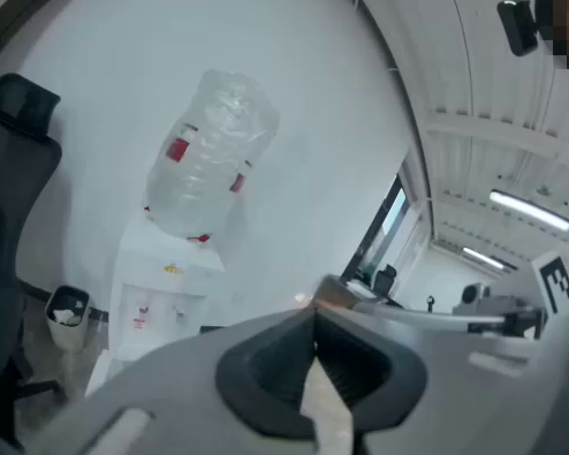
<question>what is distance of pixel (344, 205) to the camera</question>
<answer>143.2 centimetres</answer>
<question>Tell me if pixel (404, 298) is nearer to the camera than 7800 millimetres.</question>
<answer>Yes</answer>
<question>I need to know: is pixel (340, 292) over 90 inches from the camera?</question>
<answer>No</answer>
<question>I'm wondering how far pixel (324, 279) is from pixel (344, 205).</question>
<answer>72.9 centimetres</answer>
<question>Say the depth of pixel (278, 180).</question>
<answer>100.2 centimetres</answer>
